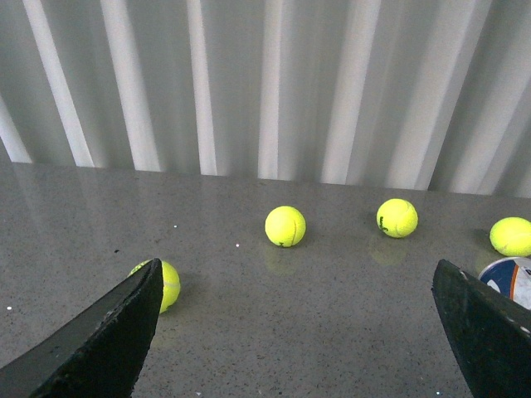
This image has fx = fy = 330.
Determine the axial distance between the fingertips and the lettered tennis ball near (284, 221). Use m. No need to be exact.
0.37 m
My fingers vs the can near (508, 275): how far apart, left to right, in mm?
right by 274 mm
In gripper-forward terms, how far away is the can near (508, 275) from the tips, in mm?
210 mm
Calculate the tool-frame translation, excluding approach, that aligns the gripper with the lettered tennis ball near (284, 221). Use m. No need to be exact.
right by 0.02 m / down by 0.22 m
